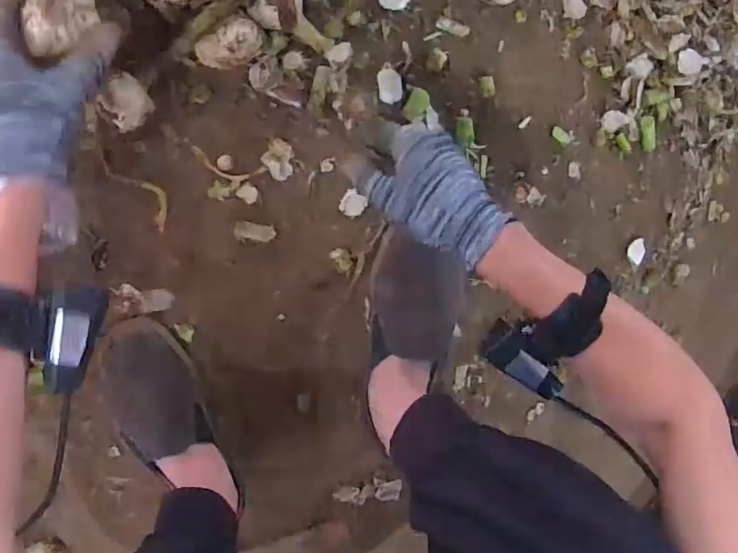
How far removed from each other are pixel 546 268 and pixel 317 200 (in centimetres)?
23.2

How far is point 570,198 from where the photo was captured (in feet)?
1.934

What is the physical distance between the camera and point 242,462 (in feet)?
1.891

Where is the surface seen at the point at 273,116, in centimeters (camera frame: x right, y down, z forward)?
(-8.1, -14.1, 46.5)

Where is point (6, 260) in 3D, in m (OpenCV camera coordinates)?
(-0.212, -0.007, 0.273)

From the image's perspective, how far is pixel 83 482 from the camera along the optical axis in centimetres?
54.6

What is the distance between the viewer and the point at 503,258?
36.6cm

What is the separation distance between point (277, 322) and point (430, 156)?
25.0 cm

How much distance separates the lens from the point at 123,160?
1.443 ft

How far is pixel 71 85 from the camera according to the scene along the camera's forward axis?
0.277 m

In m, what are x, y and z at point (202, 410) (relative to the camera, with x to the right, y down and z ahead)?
(-0.161, 0.136, 0.521)

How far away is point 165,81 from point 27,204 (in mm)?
198

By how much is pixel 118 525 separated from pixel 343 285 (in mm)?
388

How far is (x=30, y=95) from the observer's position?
263mm

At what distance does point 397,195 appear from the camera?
37.1 cm

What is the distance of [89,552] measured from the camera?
0.563 metres
